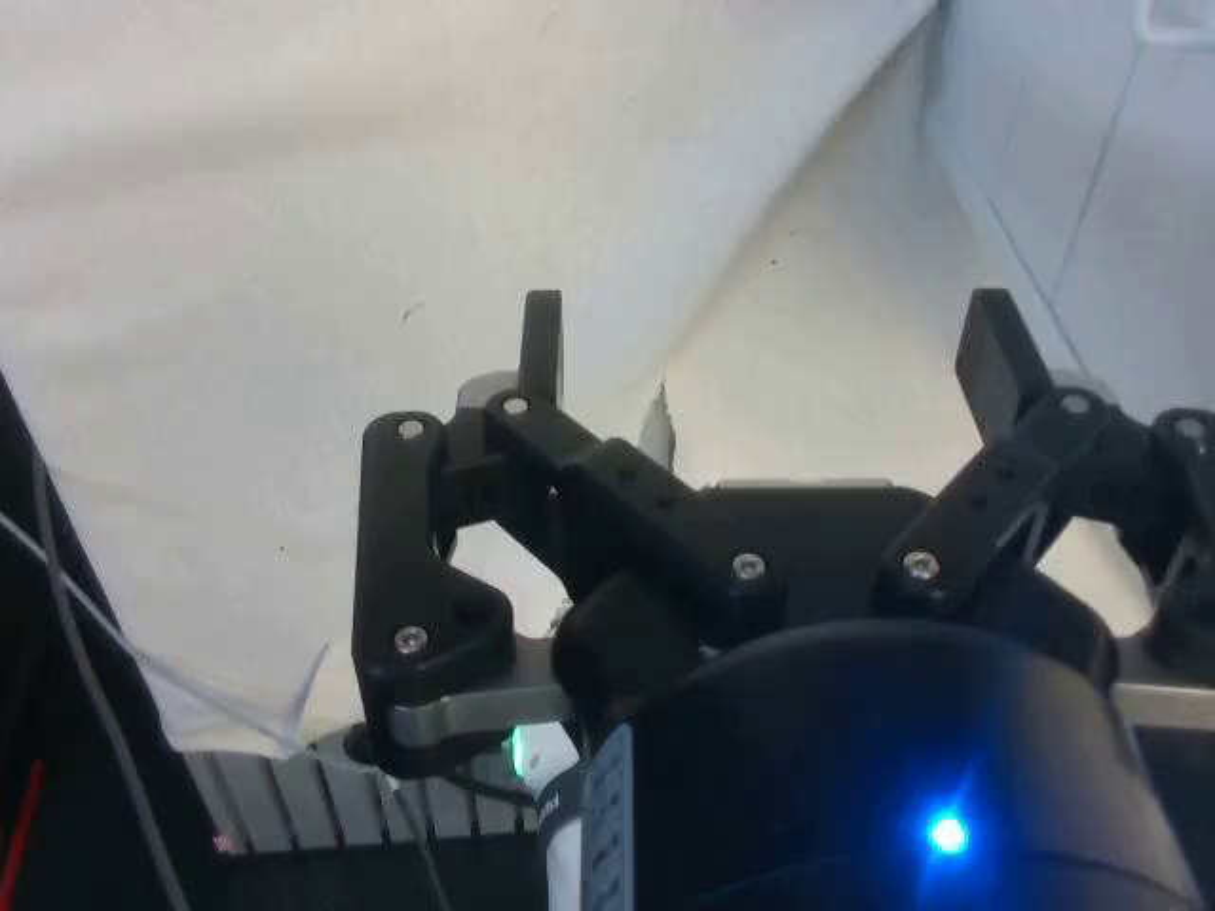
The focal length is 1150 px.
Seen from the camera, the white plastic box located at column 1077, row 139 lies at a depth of 0.419 m.
